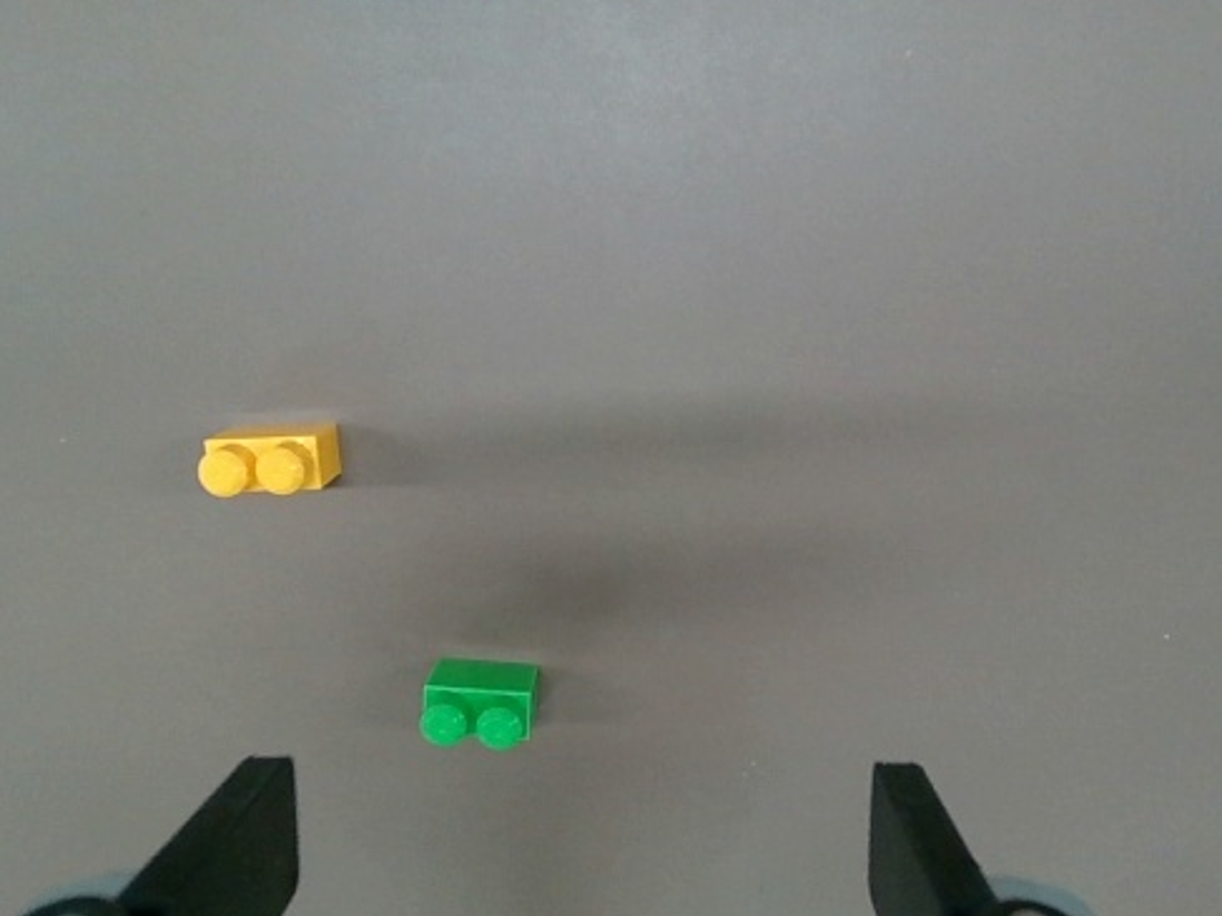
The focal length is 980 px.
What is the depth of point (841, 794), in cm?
61.7
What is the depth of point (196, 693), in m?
0.602
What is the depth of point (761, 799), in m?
0.617
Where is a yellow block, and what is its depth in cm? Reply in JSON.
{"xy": [287, 460], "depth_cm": 52.4}
